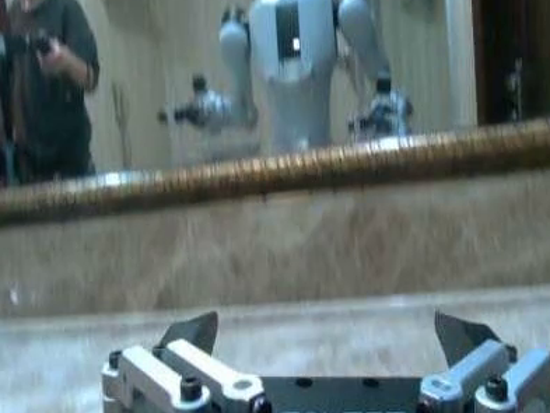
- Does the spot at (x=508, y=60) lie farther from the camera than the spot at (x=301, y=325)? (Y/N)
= Y.
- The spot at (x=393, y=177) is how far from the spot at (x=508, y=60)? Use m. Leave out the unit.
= 1.209
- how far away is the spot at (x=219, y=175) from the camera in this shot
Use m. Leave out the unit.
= 0.684
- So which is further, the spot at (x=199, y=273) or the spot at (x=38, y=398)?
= spot at (x=199, y=273)
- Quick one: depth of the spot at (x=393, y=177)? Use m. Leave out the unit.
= 0.639
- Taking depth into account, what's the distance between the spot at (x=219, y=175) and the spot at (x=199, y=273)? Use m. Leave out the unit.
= 0.127
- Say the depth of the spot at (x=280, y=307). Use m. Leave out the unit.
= 0.707
